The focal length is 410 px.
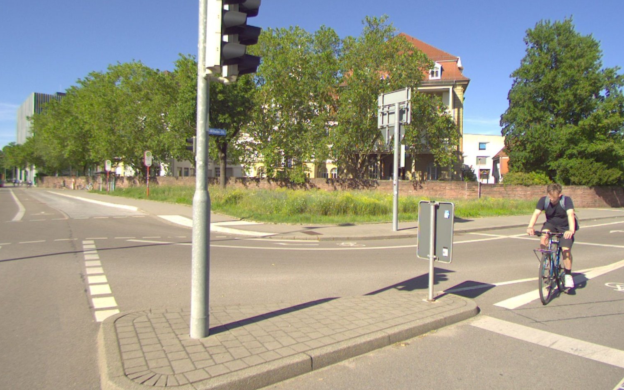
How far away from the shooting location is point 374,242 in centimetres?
1226

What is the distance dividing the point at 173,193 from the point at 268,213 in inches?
589

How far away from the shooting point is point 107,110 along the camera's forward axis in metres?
52.9

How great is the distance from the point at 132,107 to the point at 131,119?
1467mm

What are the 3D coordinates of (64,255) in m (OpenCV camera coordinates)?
(-5.00, 1.17, 8.22)

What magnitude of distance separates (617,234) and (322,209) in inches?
444

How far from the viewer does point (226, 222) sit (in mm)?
15317

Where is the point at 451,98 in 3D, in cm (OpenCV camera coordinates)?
(1750, -1168, 5175)

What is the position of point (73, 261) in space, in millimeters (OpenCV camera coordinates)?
(-4420, 1196, 7559)

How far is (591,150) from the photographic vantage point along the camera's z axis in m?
44.3

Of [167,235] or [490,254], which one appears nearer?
[490,254]

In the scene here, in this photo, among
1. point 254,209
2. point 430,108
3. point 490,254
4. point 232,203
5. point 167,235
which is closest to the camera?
point 490,254

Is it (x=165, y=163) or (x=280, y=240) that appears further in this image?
(x=165, y=163)

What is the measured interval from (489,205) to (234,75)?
1050 inches

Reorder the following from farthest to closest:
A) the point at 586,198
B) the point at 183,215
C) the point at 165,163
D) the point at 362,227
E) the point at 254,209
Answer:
the point at 165,163 > the point at 586,198 > the point at 254,209 > the point at 183,215 > the point at 362,227

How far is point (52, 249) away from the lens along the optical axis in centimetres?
883

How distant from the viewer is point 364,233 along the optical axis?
13.9 metres

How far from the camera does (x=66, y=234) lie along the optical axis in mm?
11071

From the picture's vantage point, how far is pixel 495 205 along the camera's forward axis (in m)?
28.2

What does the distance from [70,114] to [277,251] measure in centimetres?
6335

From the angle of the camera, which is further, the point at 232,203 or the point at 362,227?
the point at 232,203

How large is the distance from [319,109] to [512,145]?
4276 centimetres

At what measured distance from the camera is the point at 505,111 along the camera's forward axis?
242 ft
